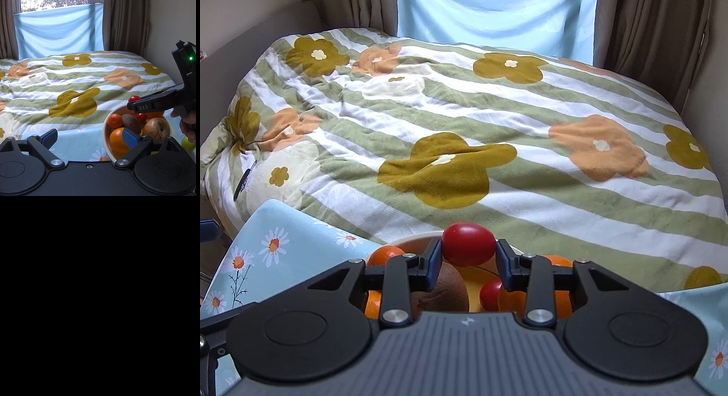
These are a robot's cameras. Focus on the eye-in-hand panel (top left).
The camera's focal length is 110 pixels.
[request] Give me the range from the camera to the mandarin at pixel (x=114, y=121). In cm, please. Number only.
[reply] 25.3
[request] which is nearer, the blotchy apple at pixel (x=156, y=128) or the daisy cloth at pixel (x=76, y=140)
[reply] blotchy apple
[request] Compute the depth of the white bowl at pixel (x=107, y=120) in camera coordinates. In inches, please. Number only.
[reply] 10.3
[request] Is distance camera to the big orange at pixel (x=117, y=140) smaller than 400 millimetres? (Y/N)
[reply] Y.
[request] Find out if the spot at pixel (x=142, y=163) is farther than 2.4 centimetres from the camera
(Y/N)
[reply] Y.
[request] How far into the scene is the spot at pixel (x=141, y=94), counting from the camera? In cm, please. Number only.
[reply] 68.4
